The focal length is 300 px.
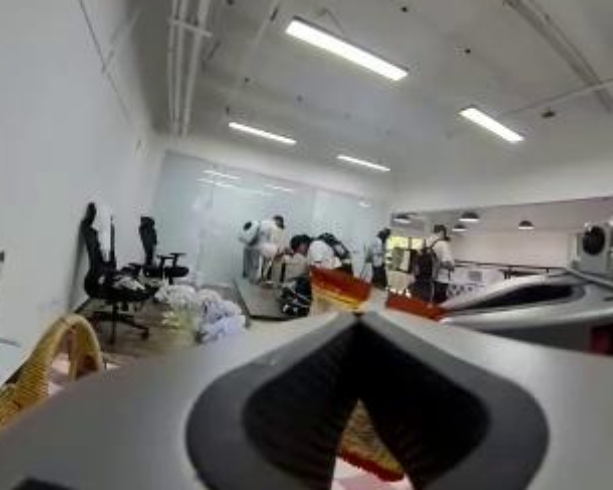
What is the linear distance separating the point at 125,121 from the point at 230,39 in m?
1.752

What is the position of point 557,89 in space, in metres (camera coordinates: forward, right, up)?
(2.822, 3.292, 1.874)

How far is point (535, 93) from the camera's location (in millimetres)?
3056

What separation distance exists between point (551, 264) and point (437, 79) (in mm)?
3426

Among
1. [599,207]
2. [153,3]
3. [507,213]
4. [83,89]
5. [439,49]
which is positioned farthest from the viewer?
[507,213]

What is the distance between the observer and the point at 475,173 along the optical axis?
465.0cm

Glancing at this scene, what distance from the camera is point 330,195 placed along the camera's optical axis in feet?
18.641

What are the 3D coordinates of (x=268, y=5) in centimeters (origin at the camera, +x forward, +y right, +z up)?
(260.2, -48.8, 251.6)

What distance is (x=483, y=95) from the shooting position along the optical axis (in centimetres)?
347.0

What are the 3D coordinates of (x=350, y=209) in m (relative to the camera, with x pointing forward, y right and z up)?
(5.814, 0.849, 0.662)

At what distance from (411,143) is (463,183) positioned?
4.967ft

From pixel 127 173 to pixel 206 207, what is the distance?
5.232ft

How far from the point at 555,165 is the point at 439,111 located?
6.638 feet

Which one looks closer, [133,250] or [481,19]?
[481,19]

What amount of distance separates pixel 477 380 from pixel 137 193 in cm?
511.0

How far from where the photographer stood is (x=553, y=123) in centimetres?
349.1

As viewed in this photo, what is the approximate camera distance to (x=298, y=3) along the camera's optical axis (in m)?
2.481

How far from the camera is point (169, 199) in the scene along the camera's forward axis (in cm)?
484.8

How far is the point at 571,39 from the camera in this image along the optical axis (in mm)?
1865

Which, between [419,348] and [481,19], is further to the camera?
[481,19]

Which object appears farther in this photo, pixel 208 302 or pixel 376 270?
pixel 376 270

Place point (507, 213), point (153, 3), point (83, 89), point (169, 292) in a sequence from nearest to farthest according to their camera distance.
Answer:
point (169, 292) < point (83, 89) < point (153, 3) < point (507, 213)

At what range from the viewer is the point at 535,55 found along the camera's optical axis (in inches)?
92.62
